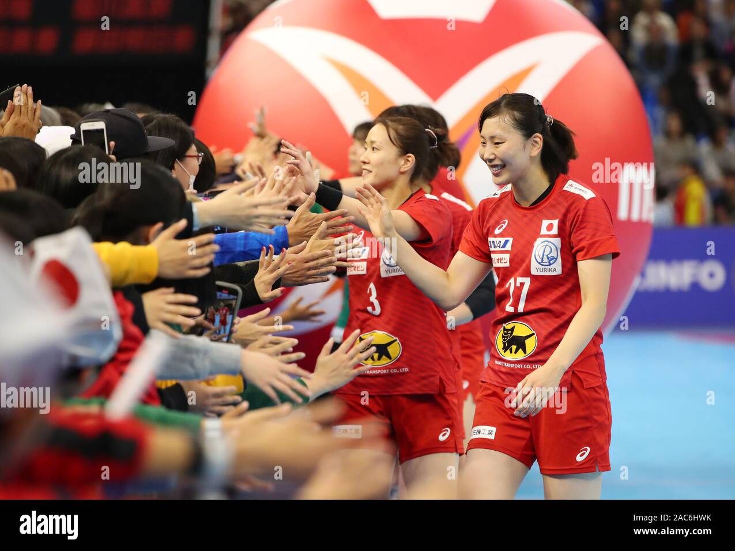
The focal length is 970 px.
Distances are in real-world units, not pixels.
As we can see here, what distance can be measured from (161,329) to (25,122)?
2026mm

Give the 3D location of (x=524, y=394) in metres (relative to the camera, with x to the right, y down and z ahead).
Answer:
(0.55, 0.42, 3.40)

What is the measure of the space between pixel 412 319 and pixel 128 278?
6.04ft

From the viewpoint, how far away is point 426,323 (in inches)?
166

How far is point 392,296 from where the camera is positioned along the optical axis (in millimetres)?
4203

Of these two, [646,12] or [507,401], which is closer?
[507,401]

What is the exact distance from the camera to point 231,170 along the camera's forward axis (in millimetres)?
5647

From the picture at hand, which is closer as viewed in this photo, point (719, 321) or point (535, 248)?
point (535, 248)

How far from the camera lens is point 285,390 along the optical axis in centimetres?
280

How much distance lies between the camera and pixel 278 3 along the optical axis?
6030mm

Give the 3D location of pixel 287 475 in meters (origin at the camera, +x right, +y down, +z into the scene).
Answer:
(-0.16, 0.40, 1.97)

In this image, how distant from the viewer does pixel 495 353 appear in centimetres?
373

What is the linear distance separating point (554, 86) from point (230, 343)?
3119mm

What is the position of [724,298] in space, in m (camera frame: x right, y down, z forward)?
(4.27, 0.27, 11.64)

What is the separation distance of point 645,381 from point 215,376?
6899mm

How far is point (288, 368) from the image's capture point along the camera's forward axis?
112 inches

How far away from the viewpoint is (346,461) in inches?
73.7

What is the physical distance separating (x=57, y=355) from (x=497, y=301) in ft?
7.34

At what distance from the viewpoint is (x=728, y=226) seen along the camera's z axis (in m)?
11.8

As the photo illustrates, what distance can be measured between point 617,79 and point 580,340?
292cm

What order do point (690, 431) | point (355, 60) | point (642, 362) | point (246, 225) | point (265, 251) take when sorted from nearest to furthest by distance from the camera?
point (246, 225), point (265, 251), point (355, 60), point (690, 431), point (642, 362)

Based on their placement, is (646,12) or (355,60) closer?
(355,60)

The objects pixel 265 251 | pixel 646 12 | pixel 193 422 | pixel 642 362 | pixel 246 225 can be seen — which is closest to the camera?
pixel 193 422
